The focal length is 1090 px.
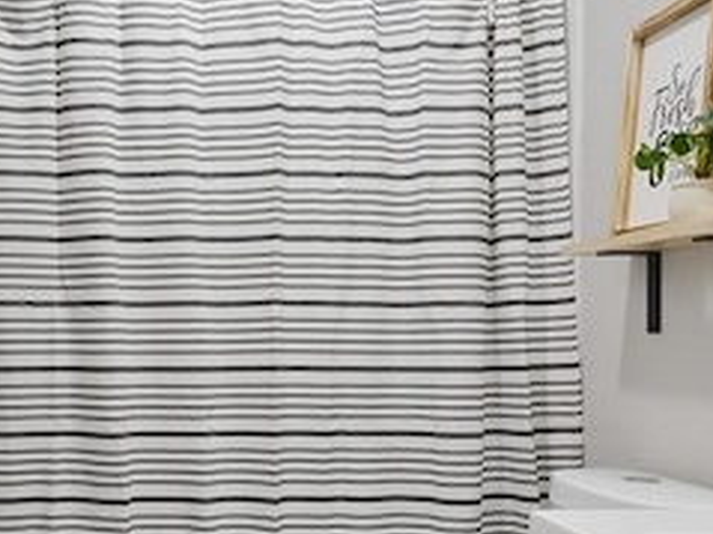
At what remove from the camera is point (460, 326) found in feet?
8.10

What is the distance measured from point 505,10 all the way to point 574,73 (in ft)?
0.69

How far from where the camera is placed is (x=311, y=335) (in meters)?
2.40

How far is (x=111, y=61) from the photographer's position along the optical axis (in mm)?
2344

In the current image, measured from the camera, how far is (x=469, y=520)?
8.02 ft

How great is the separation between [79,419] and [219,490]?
0.34 m

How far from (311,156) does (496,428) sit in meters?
0.73

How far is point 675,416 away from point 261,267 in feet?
2.85

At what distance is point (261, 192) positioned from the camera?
239 centimetres

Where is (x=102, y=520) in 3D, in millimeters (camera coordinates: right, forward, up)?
(-547, 2293, -550)

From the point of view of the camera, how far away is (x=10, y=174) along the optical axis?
228cm

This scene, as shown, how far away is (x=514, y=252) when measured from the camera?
253 cm

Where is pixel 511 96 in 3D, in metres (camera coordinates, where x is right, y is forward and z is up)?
(0.33, 2.57, 0.38)

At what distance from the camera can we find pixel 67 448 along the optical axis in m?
2.27

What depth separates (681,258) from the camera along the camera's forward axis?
217 cm

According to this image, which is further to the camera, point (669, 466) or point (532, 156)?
point (532, 156)

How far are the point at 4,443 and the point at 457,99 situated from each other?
125cm

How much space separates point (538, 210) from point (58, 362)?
1129 mm

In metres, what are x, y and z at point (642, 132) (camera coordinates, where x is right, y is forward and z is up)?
(0.54, 2.26, 0.26)
